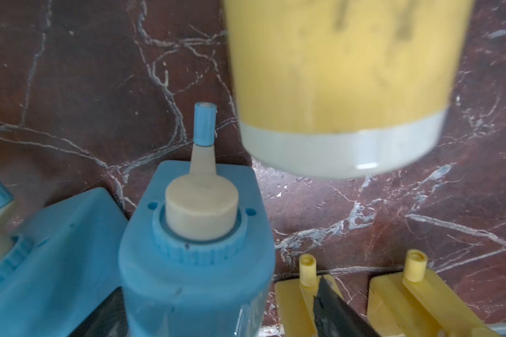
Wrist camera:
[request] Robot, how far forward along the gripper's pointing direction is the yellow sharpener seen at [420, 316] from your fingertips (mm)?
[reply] 26 mm from the fingertips.
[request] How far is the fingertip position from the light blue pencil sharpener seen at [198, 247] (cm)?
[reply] Estimated at 3.9 cm.
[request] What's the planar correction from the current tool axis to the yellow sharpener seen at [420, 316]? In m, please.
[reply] It's 0.129 m to the right and 0.058 m down.
